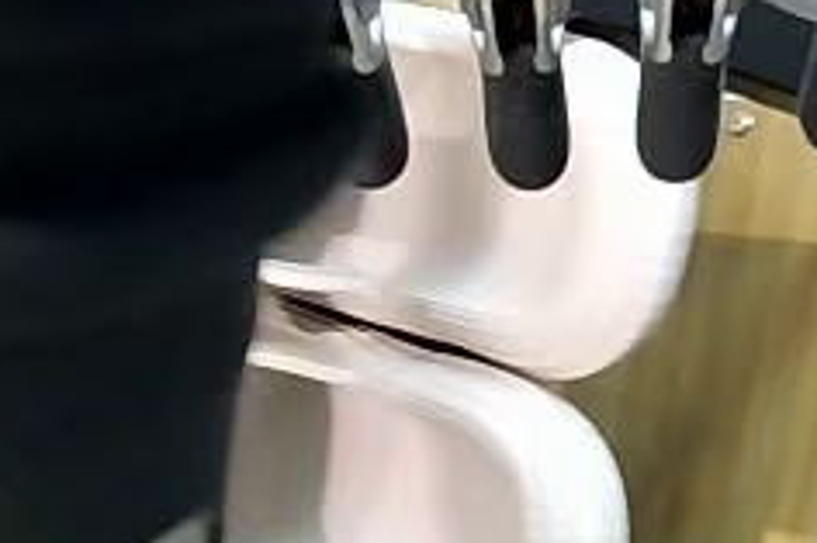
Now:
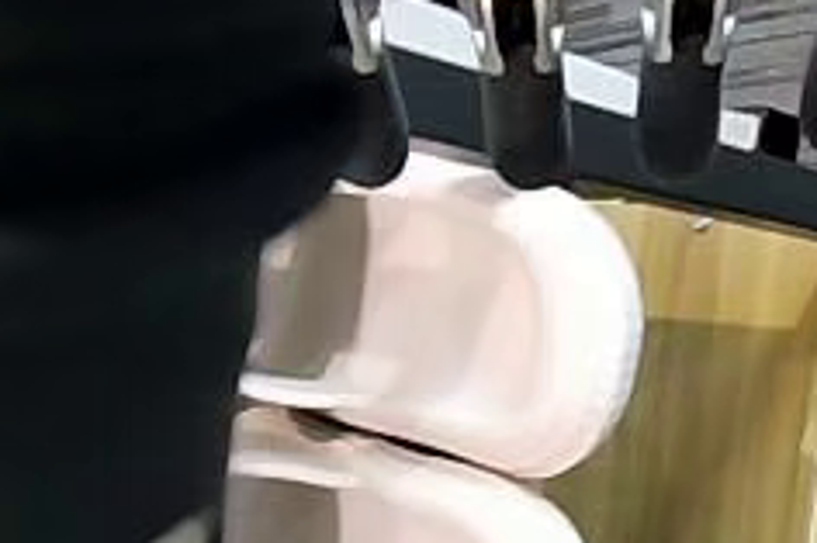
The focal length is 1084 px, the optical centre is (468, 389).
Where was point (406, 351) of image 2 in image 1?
[416, 232]
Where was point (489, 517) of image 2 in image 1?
[504, 420]
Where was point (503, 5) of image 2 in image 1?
on the gripper
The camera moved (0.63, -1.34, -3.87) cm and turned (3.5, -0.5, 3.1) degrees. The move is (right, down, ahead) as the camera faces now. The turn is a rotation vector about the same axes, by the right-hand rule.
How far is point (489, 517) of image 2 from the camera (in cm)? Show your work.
In image 1: (504, 420)
Lens distortion: small
With the camera's turn undone = (504, 420) rotated by (-3.5, 0.5, -3.1) degrees = (517, 484)
Parallax in y = 484 - 517 = -33 px
Pixels from centre = 484 - 389 = 95 px
Depth = (focal length · move down - pixels from centre · move ahead) / parallax = (1084 · (-1.34) - 95 · (-3.87)) / (-33) = (-1452.56 - (-367.65)) / (-33) = -1084.91 / (-33) = 32.9 cm
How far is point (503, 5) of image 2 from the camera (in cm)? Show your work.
In image 1: it moves with the camera, so can't triangulate
Depth by eye ≈ 14.1 cm
